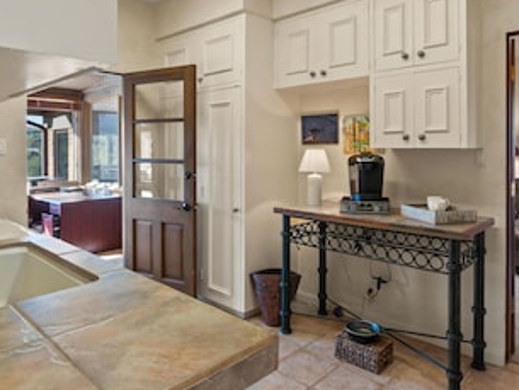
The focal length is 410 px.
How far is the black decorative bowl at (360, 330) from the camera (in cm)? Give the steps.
Opposite edges: (343, 330), (381, 333)
Real span ~ 24.0 cm
Span in pixels = sqrt((381 - 343)**2 + (333 - 330)**2) = 38 px
Depth = focal length * real span / span in pixels = 410 * 24.0 / 38 = 258.9 cm
